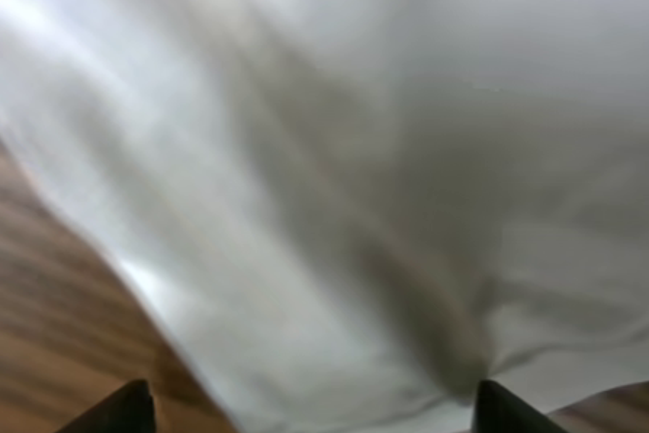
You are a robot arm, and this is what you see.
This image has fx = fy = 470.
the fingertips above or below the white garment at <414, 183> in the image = below
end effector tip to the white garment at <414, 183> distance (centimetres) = 5
